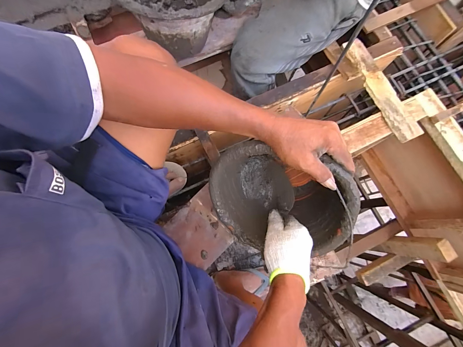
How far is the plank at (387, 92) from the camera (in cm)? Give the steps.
Endpoints: (350, 48), (413, 138)
Physical span ~ 32.4 cm
Span in pixels = sqrt((413 - 350)**2 + (138 - 48)**2) = 110 px
Focal length ~ 240 px
Distance = focal length * physical span / span in pixels = 240 * 32.4 / 110 = 70.7 cm
